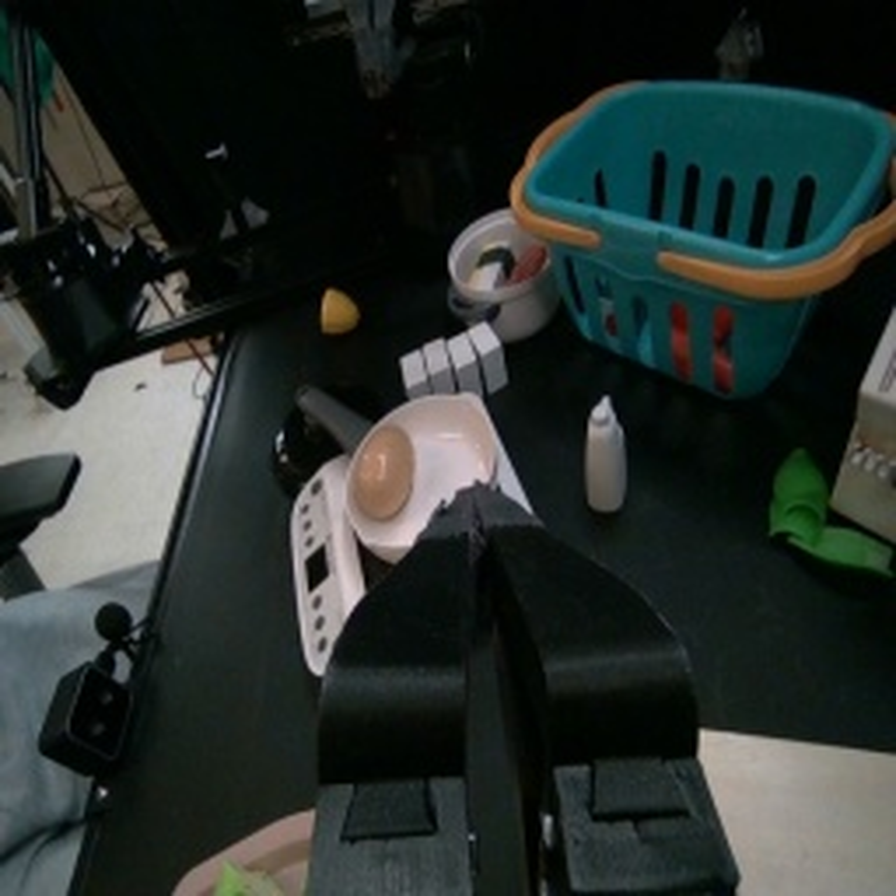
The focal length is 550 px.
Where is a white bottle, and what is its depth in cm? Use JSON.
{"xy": [607, 456], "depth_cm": 37.9}
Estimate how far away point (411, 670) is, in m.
0.07
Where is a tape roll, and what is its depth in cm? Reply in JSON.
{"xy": [502, 257], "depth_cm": 53.9}
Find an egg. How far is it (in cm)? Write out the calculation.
Position in the image: (386, 463)
Edge pixels: (351, 472), (414, 472)
Apparent span = 414 - 351 = 63 px
Physical span ≈ 4.6 cm
Distance from the camera = focal length * physical span / apparent span = 550 * 4.6 / 63 = 40.2 cm
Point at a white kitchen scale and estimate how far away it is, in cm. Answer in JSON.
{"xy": [344, 575], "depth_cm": 38.9}
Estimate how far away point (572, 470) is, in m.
0.43
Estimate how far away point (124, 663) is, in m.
0.43
